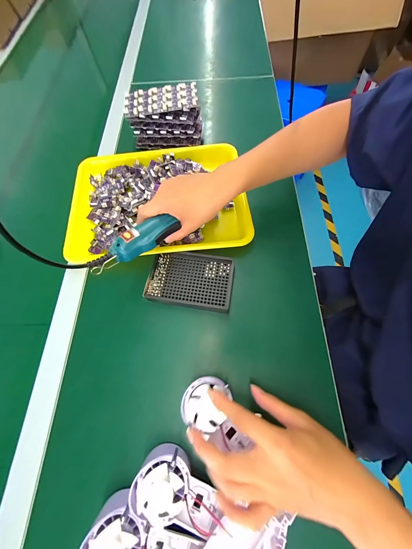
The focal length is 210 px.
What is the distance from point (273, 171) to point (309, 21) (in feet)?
5.137

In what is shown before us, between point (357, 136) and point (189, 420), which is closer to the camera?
point (189, 420)

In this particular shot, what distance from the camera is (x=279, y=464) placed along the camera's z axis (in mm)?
195

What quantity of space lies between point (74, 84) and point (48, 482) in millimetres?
1635

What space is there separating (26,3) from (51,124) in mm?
530

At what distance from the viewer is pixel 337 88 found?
132.2 cm

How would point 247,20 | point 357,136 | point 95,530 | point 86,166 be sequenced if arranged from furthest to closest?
point 247,20
point 86,166
point 357,136
point 95,530

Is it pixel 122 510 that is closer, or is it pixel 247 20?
pixel 122 510

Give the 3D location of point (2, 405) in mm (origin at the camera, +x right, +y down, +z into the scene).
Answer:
(-745, 480, 775)

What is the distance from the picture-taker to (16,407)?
803 millimetres

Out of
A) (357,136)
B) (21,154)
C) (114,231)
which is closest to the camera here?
(357,136)

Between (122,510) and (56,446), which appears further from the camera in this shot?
(56,446)

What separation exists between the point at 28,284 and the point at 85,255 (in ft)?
2.681

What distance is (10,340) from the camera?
865 mm

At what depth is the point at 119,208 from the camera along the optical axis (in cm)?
40.6

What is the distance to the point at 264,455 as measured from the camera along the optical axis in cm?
20.0

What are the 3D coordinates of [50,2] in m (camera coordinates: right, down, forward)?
(-0.643, -1.122, 0.872)

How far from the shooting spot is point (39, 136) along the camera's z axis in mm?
1247

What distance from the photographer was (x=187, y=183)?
11.40 inches

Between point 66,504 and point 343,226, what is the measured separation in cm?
133.8

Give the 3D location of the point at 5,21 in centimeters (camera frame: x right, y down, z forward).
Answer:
(-70.9, -89.6, 74.8)

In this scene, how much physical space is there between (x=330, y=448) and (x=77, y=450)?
1.066ft

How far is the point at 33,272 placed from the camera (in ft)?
3.210
